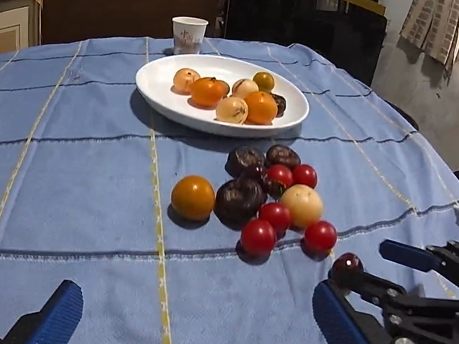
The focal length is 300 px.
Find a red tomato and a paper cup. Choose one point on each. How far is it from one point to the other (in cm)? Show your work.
Red tomato: at (259, 236), depth ≈ 23.3 cm
Paper cup: at (189, 29), depth ≈ 50.8 cm
Gap across the image ≈ 36.9 cm
Depth gap = 50.8 − 23.3 = 27.5 cm
Distance = √(gap across the image² + depth gap²) = √(36.9² + 27.5²) = 46.0 cm
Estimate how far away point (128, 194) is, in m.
0.278
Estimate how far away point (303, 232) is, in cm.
26.9
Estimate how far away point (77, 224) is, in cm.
24.6
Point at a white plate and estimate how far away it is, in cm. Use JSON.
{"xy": [154, 77], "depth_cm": 42.1}
